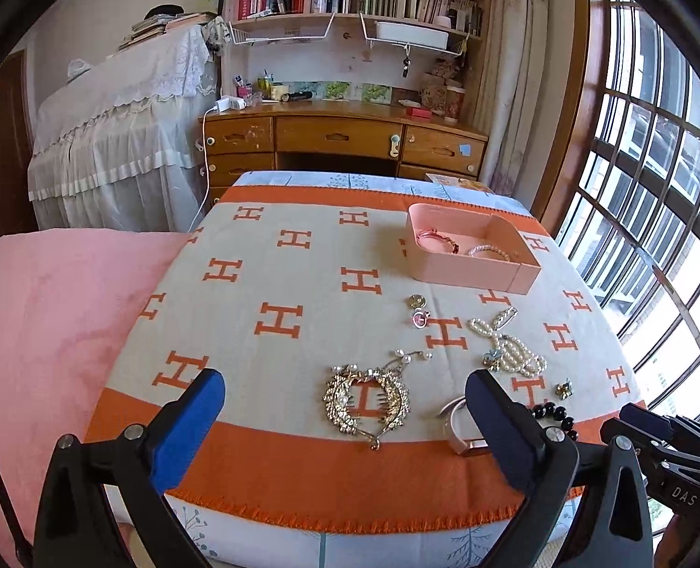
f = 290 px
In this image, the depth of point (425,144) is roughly 99.1 centimeters.
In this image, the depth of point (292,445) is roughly 19.5 centimeters.
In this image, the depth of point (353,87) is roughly 128.5 centimeters.
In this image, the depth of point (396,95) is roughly 129.6 centimeters.
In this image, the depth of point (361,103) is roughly 122.0 centimeters.
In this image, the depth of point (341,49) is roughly 113.6 centimeters.
